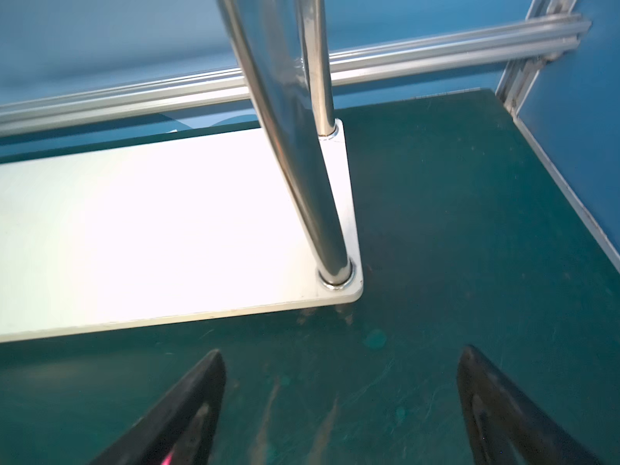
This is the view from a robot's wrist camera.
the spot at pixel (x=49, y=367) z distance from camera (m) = 0.29
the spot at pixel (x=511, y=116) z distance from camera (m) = 0.33
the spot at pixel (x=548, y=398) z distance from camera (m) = 0.19
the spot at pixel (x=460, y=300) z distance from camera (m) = 0.24
